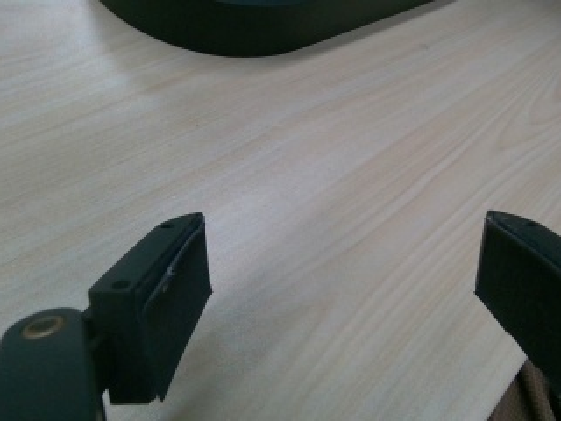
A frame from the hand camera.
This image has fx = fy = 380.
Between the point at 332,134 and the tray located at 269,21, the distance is 2.4 in.
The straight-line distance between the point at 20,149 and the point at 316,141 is 4.7 in.
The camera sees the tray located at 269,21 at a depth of 7.1 in.
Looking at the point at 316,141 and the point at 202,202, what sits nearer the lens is the point at 202,202.
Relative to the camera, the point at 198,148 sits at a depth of 6.5 in.
